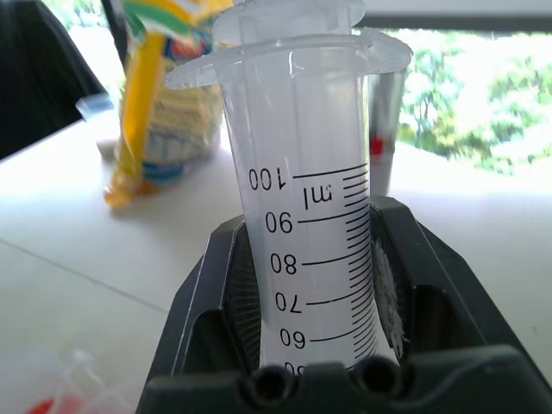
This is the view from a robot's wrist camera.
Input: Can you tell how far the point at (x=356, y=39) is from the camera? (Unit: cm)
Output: 7.4 centimetres
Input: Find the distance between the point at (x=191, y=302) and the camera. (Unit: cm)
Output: 6.5 centimetres
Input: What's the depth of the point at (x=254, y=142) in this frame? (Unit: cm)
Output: 7.8 centimetres
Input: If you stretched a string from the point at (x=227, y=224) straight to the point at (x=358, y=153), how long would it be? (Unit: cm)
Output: 3.8 centimetres
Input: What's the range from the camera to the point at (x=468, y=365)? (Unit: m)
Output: 0.056 metres
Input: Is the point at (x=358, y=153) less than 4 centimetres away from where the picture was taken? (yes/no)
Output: no
